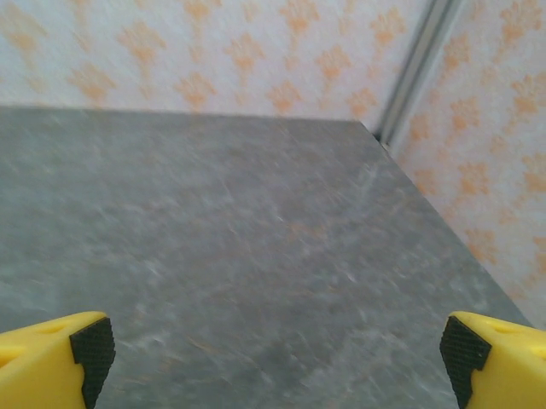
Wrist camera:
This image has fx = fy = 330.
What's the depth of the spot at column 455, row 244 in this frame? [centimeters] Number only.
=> 39.8
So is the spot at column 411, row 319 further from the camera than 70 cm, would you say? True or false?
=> False.
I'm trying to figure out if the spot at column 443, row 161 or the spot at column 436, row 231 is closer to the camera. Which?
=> spot at column 436, row 231
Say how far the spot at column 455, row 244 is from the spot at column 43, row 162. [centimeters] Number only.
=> 49.2
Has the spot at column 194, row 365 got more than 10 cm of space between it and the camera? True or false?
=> True.
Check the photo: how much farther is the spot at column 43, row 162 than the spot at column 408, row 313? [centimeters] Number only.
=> 6.9
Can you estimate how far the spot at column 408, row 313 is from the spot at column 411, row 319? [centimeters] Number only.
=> 0.7
